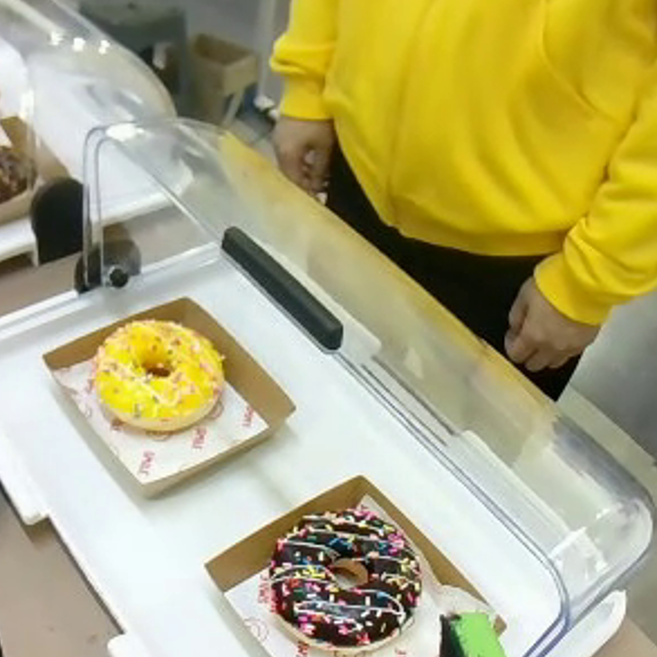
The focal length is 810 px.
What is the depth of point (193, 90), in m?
2.52
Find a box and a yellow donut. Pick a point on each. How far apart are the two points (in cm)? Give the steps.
Box: at (254, 406), depth: about 59.6 cm
Yellow donut: at (160, 373), depth: about 58.6 cm
Offset across the image: about 7.2 cm
Depth offset = 59.6 - 58.6 = 1.0 cm
Distance = sqrt(offset across the image^2 + depth offset^2) = sqrt(7.2^2 + 1.0^2) = 7.3 cm
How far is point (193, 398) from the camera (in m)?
0.57
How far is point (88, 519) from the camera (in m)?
0.52
